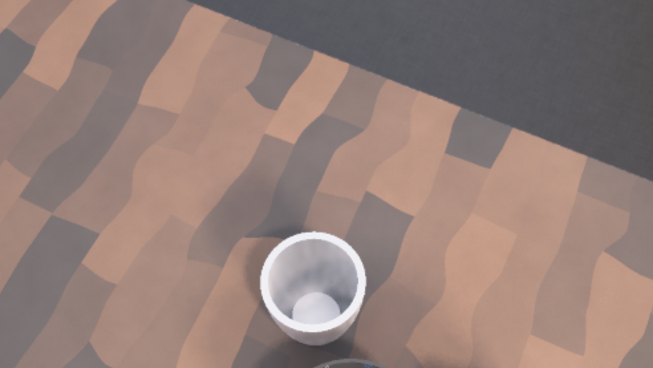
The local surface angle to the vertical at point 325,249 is 4°.
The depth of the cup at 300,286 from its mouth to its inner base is 5.7 centimetres.
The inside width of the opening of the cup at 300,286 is 4.4 centimetres.
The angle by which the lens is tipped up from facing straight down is 26°.
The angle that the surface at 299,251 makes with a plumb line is 4°.
